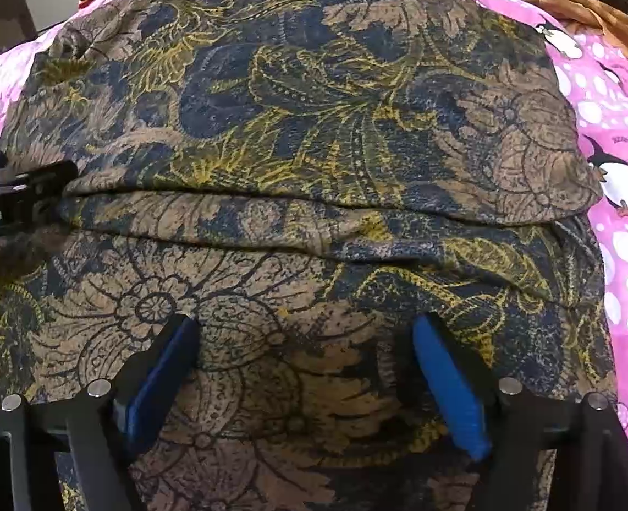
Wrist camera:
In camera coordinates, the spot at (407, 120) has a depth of 14.1 centimeters.
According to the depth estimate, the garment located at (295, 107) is 15.2 centimeters from the camera.
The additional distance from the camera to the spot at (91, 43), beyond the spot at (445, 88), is 6.0 centimeters.
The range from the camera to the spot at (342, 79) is 15.4 centimeters.
